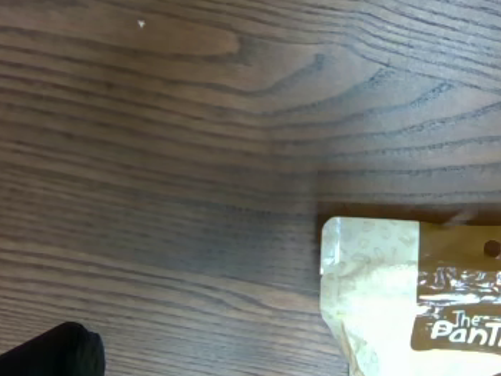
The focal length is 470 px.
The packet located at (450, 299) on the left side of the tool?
no

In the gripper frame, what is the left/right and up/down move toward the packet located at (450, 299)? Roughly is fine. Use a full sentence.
Aligning the claw with the packet located at (450, 299) in the tool frame takes 2in to the right and 3in down.

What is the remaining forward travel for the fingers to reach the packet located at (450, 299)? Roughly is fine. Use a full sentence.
Only counting the approach direction, the packet located at (450, 299) is forward of the fingertip plane by 4in.

